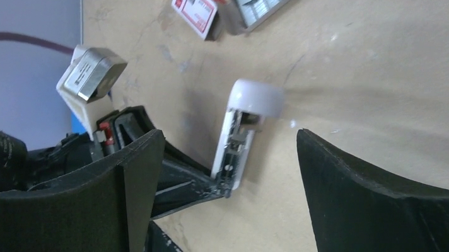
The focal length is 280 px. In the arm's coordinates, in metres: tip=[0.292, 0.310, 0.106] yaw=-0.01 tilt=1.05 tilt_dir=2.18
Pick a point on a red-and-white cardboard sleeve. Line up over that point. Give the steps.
Red-and-white cardboard sleeve: pixel (196, 4)
Where the gripper would land: (314, 117)
Gap right in the image: about -0.119 m
Gap up in the image: about 0.102 m
Image right, in the arm's axes = (cos(yaw), sin(yaw)) = (cos(-0.01), sin(-0.01)) = (1.000, -0.010)
Image up, in the arm's axes = (-sin(yaw), cos(yaw)) = (0.010, 1.000)
Move = gap right * image right + gap up * image up = -0.119 * (1.000, -0.010) + 0.102 * (0.010, 1.000) = (-0.118, 0.103) m
Target = tip + move = (0.292, 0.310) + (-0.118, 0.103) = (0.174, 0.413) m
Distance to move = sqrt((-0.118)^2 + 0.103^2) = 0.157 m
Lined up to begin with (within 0.02 m)? 0.157 >= 0.02, so no
